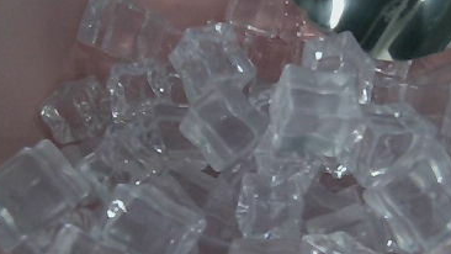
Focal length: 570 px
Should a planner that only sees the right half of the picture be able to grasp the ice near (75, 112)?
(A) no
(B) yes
A
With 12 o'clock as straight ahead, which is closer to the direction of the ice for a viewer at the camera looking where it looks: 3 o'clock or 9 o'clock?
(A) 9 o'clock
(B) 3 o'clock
A
